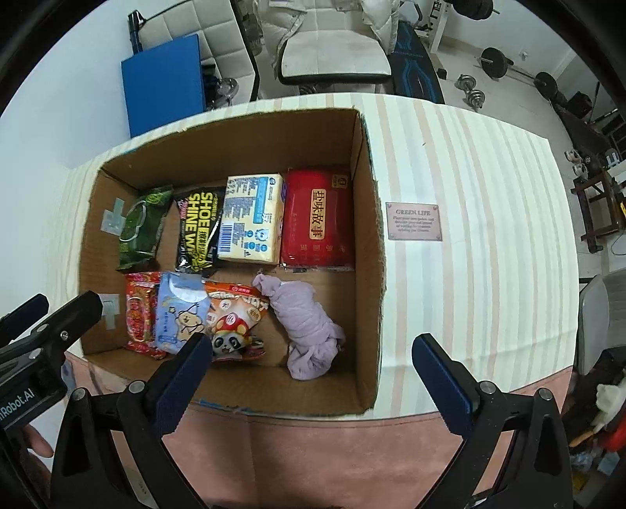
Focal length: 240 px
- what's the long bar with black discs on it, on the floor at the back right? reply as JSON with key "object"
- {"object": "barbell"}
- How far does the yellow tissue pack at (252, 217) lie from the point of view of this shot? [inches] Return JSON.
- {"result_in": 8.9}
- distance from camera to the orange panda pack at (234, 321)? [inches] Return JSON.
- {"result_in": 8.6}
- Along the viewing direction, how far away is the blue pack at (178, 317)? [inches] Return JSON.
- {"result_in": 9.2}
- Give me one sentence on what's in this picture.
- A robot gripper's two dark jaws are in front of an open carton of snack and tissue packs on a striped tablecloth, with chairs and gym weights in the background.
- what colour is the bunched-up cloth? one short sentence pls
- The cloth is a pale greyish purple.
